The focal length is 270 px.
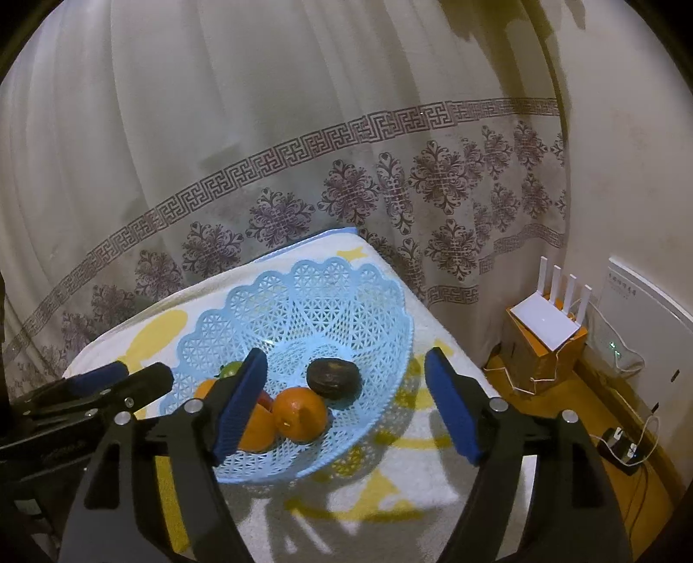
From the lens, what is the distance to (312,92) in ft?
1.314

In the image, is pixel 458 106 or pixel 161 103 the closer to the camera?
pixel 161 103

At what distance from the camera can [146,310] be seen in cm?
43.5

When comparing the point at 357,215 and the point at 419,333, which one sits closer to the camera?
the point at 419,333

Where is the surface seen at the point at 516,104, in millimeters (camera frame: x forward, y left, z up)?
(481, -467, 487)

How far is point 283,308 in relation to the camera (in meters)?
0.276

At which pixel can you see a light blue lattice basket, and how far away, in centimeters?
[321,295], 26.7 centimeters

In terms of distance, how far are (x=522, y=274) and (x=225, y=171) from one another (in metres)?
0.895

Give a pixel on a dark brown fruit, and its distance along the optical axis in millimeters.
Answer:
(334, 378), 176 millimeters

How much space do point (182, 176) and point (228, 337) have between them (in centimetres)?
35.8

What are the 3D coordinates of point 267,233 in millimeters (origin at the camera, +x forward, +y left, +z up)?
(527, 156, 104)

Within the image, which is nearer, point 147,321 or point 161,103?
point 161,103

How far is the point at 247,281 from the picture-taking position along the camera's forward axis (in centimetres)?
40.0

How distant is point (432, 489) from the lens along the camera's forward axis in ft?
0.372

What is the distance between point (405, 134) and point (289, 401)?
45.1 cm

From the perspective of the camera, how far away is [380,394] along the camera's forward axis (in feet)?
0.501

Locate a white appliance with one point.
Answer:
[650, 329]

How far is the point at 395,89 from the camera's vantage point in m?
0.371

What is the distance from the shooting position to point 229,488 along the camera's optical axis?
5.51 inches

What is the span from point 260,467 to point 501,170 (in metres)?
0.767

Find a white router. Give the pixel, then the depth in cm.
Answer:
(546, 321), 65.1 cm
